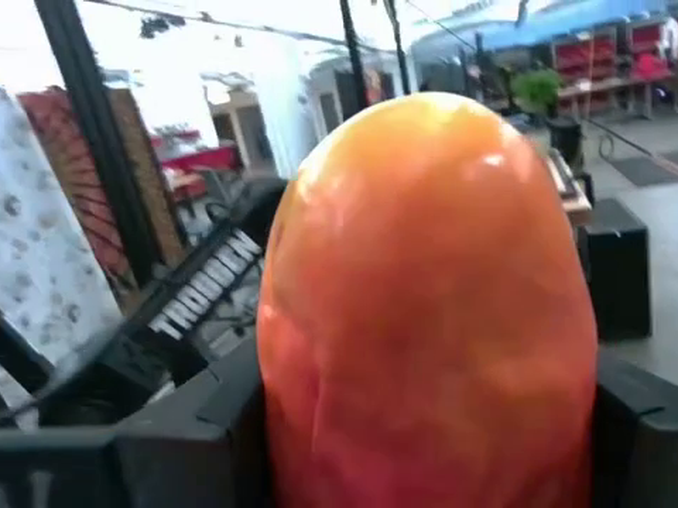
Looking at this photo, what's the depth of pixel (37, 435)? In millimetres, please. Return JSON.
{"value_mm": 35}
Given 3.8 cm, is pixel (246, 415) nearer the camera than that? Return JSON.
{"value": false}
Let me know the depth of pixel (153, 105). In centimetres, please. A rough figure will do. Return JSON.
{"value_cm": 443}
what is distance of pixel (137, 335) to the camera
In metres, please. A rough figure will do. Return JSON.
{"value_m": 0.31}
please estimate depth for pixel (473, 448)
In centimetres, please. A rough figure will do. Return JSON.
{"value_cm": 6}
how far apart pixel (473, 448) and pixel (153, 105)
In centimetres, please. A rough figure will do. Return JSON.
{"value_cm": 493}
